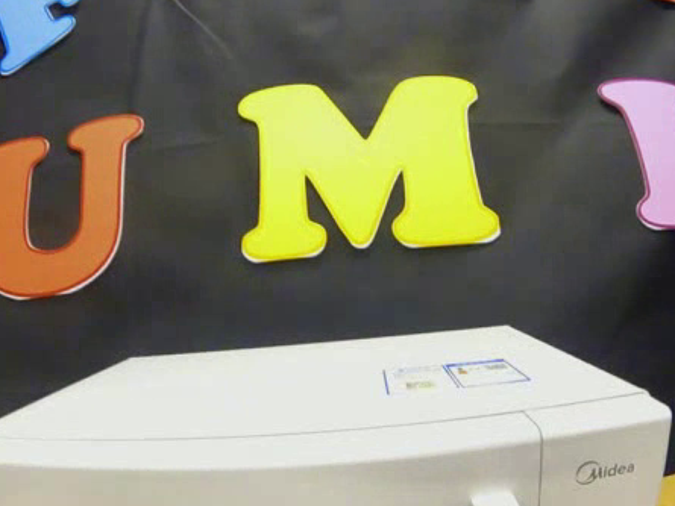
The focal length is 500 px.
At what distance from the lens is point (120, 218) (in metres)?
0.635

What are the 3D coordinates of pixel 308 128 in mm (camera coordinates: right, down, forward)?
(-42, -200, 660)

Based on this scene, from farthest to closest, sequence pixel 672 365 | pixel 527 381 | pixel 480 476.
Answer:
pixel 672 365
pixel 527 381
pixel 480 476

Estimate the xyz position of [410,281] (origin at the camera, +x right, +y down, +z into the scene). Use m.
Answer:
(0.094, 0.040, 0.619)

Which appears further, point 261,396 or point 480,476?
point 261,396

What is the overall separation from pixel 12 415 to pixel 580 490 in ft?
1.123

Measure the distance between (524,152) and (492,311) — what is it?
10.15 inches

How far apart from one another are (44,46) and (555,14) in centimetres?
85.2

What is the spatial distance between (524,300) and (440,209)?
0.577 ft

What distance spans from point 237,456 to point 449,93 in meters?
0.622

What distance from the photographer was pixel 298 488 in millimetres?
176

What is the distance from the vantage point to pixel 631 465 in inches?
6.72

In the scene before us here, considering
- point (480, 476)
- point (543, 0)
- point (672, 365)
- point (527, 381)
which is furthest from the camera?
point (543, 0)

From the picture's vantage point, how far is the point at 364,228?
0.635m

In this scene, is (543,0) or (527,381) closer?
(527,381)

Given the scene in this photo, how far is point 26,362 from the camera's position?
0.593 meters

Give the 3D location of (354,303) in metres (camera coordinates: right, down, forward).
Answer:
(0.021, 0.074, 0.621)

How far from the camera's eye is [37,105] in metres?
0.660

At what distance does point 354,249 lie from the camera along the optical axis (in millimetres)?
631

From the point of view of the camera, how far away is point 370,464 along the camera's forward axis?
177 millimetres

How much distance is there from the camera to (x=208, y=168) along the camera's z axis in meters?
0.653

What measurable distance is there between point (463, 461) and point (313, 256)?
47.1cm

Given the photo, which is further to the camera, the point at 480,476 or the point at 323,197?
the point at 323,197
